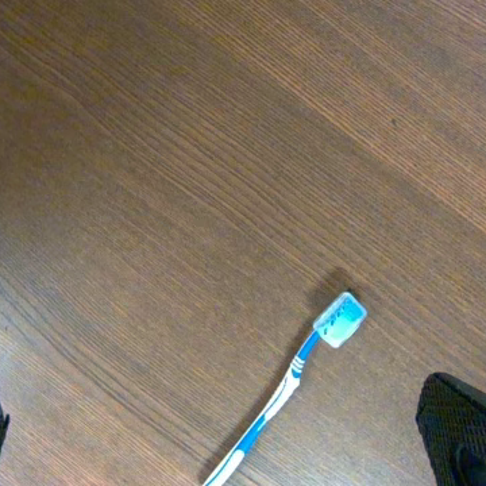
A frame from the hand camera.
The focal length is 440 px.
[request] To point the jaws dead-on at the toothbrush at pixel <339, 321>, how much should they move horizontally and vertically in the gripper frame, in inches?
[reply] Right by 3.5 in, down by 4.6 in
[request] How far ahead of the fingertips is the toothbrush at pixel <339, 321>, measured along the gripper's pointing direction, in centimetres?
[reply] 18.7 cm
